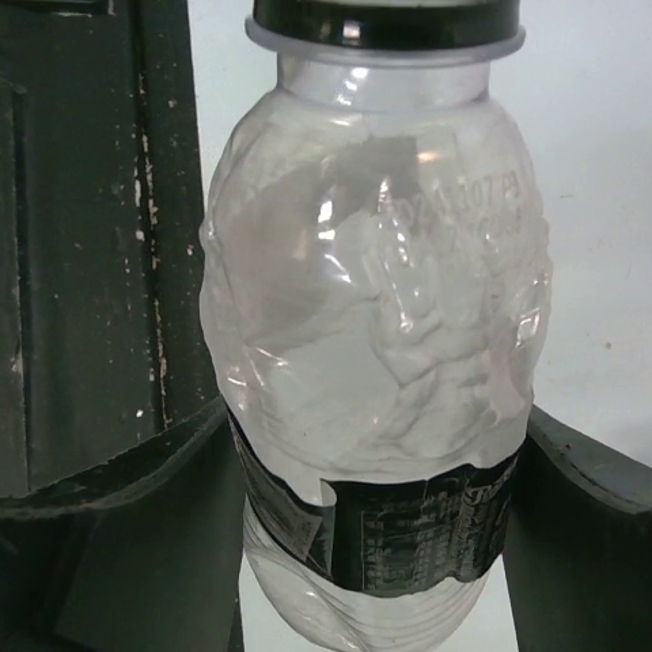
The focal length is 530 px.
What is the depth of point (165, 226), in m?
0.295
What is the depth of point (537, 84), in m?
0.369
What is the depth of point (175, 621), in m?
0.084
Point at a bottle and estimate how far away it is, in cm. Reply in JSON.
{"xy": [376, 291], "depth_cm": 6.7}
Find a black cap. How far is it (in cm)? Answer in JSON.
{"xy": [404, 26], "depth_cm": 6.1}
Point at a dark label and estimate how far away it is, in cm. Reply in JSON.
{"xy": [391, 539], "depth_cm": 8.7}
